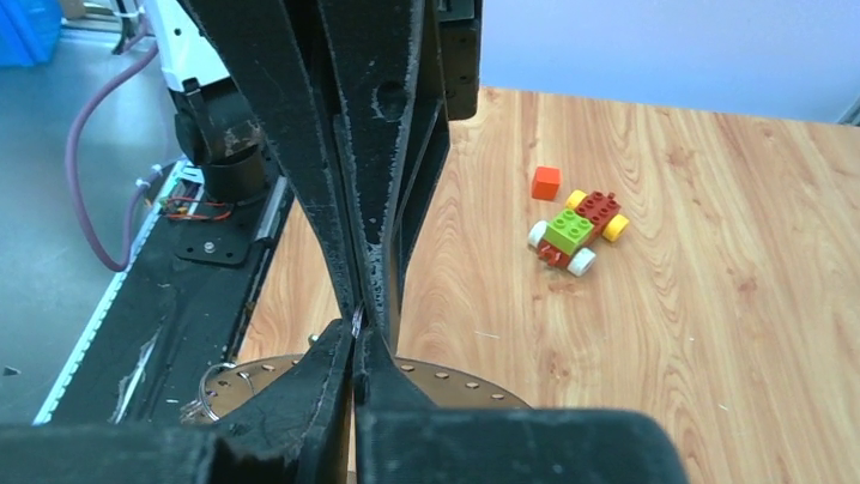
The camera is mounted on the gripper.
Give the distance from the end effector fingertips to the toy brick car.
about 0.375 metres

